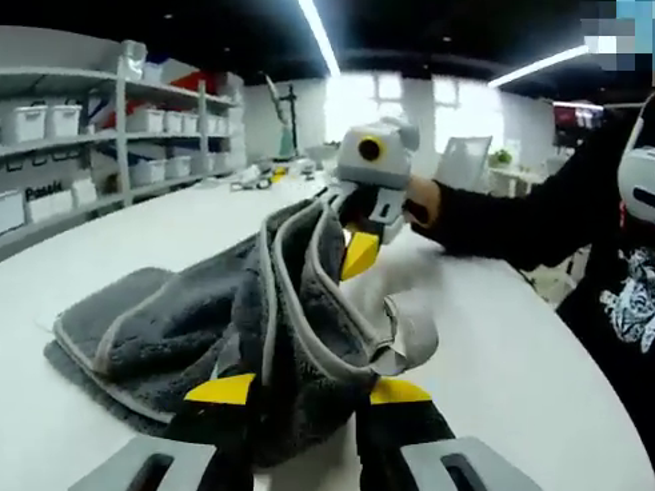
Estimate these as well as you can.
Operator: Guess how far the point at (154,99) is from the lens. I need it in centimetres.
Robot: 265.4 centimetres.
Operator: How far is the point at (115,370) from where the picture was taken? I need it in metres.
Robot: 0.154 metres.
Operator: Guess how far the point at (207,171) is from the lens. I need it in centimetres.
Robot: 364.6 centimetres.
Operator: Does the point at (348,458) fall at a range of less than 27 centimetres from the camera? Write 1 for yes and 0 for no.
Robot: 1
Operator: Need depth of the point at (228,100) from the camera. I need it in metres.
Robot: 3.959 metres.
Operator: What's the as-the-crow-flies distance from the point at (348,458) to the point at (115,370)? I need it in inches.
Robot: 7.0 inches.
